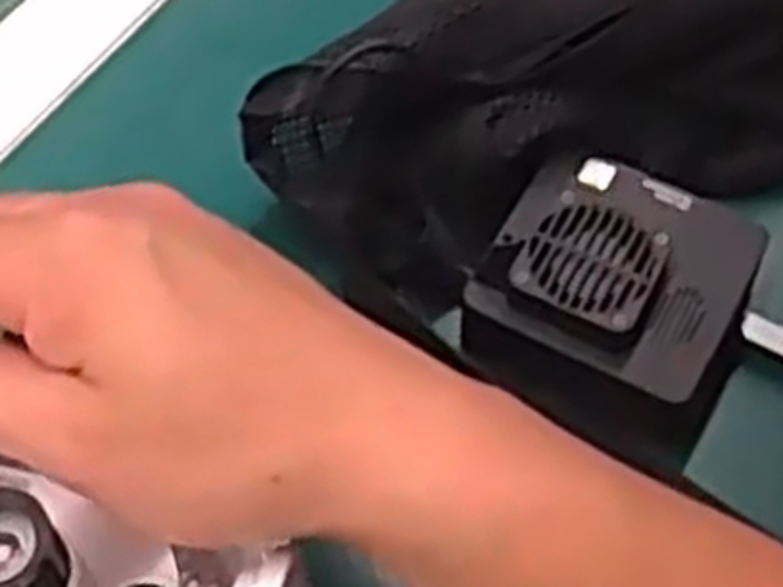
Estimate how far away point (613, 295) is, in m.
0.424
